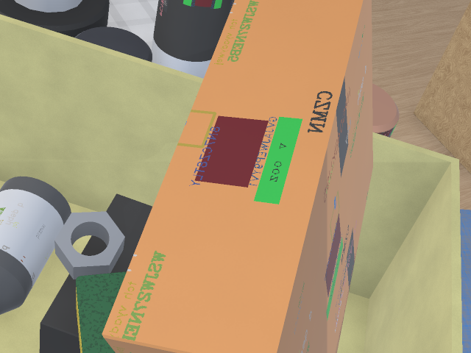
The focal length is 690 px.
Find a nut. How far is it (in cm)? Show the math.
Location: (96, 229)
Edges: (55, 246), (123, 243)
Apparent size = sqrt((123 - 55)^2 + (246 - 243)^2) = 68 px
Actual size ≈ 4.3 cm
Distance = focal length * actual size / apparent size = 690 * 4.3 / 68 = 43.6 cm
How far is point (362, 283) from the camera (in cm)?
58.3
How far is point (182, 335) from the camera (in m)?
0.232
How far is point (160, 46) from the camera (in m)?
0.721
